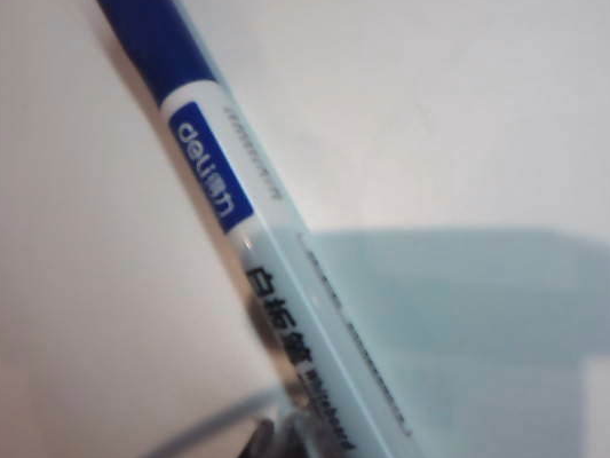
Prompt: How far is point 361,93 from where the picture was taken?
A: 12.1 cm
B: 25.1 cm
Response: A

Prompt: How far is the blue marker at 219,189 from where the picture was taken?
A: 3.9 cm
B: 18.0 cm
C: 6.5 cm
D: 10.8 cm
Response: D

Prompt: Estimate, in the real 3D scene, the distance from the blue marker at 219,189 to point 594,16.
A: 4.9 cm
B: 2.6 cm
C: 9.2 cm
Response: C

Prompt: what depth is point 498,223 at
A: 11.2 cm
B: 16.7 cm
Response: A

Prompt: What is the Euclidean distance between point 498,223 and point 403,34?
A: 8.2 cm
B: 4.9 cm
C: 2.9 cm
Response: B

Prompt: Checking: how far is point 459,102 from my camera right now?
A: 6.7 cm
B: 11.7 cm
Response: B

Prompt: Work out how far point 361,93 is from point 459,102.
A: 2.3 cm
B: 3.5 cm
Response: A

